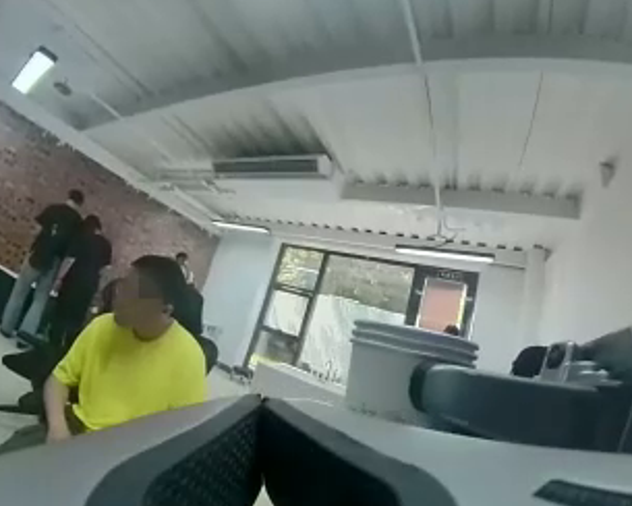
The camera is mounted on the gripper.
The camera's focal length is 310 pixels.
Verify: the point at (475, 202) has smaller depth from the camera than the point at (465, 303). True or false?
true
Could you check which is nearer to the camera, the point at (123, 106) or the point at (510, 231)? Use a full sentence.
In this photo, of the point at (123, 106) and the point at (510, 231), the one closer to the camera is the point at (123, 106).
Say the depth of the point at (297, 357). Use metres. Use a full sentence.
Along the camera's viewing axis, the point at (297, 357) is 5.02 metres out.
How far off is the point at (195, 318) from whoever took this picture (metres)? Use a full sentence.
Measured from the camera, the point at (195, 318) is 1.24 metres away.
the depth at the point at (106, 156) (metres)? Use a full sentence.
The z-distance from the camera to the point at (106, 156) is 3.95 metres.
